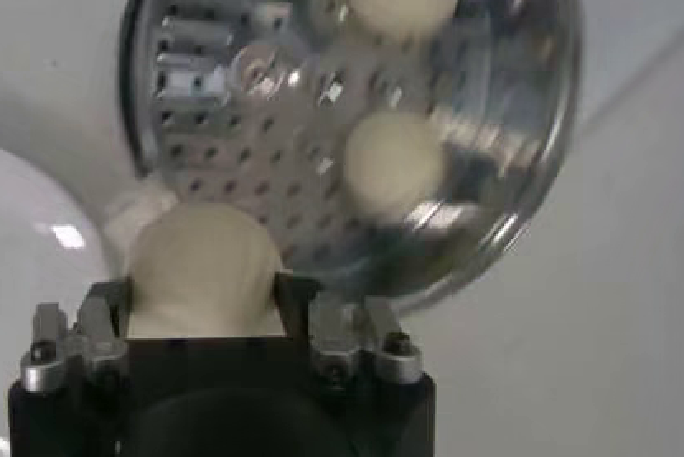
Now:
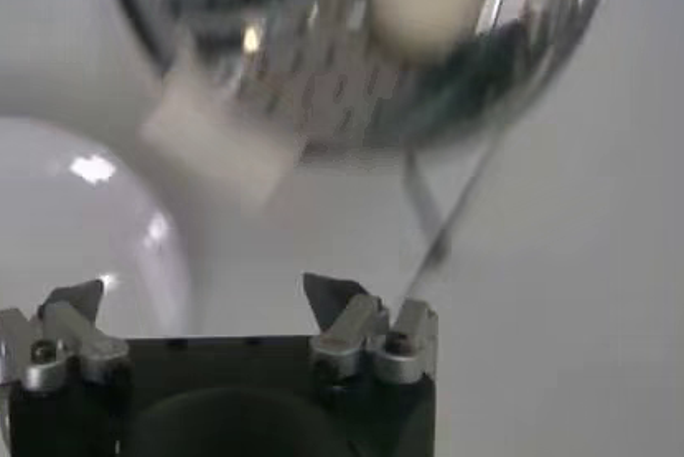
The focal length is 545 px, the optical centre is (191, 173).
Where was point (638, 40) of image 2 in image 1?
[575, 229]
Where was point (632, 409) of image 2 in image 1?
out of view
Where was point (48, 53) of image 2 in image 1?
[47, 92]
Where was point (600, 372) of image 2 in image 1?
out of view
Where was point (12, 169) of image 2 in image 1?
out of view
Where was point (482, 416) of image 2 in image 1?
out of view
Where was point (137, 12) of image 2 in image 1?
[132, 111]
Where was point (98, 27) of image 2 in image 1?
[100, 81]
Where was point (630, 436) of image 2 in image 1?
out of view
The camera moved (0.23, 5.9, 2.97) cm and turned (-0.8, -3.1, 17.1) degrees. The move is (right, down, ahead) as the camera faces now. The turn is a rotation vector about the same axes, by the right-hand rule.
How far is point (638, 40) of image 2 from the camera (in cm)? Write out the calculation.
In image 1: (575, 229)
Lens distortion: small
Without the rotation = (575, 229) rotated by (0.8, 3.1, -17.1) degrees = (619, 99)
Shift in y = 99 - 40 = 59 px
Pixels from centre = 99 - 173 = -74 px
Depth = (focal length · move down - pixels from centre · move ahead) / shift = (545 · 5.9 - (-74) · 2.97) / 59 = (3215.5 - (-219.78)) / 59 = 3435.28 / 59 = 58.2 cm
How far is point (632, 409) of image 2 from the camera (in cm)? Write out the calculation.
In image 1: out of view, so can't triangulate
Depth by eye ≈ 57.8 cm
